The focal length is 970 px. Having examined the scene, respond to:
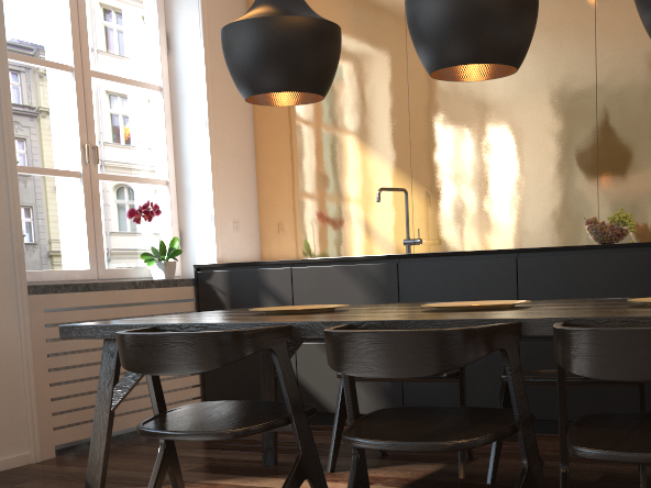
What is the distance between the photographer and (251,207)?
6.11 m

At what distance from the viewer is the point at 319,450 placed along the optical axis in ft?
14.5

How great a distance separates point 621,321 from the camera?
2.31m

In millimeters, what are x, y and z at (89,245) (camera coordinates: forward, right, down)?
(5224, -1230, 17)

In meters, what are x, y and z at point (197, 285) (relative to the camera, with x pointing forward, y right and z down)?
(5.54, -0.72, 0.24)

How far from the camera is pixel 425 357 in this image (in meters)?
2.28

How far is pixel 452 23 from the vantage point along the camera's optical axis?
9.69 ft

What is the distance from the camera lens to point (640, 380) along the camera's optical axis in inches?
79.4

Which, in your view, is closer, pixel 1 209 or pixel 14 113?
pixel 1 209

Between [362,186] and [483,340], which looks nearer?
[483,340]

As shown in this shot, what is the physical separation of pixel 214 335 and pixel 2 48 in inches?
97.2

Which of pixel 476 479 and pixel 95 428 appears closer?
pixel 95 428

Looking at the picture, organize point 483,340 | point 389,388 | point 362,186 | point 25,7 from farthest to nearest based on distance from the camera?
point 25,7, point 362,186, point 389,388, point 483,340

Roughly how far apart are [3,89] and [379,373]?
9.31 ft

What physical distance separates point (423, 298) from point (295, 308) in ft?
4.54

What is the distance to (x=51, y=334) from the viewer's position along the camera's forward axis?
182 inches

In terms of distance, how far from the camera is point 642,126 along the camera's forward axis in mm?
4986

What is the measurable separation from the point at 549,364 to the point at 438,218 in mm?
1340

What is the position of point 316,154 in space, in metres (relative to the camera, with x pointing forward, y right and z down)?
(5.96, -0.05, -0.53)

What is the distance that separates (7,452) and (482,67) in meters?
2.67

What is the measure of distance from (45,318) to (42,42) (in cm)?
1886

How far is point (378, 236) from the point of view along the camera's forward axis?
18.9 feet

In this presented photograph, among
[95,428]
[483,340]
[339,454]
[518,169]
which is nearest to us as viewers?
[483,340]
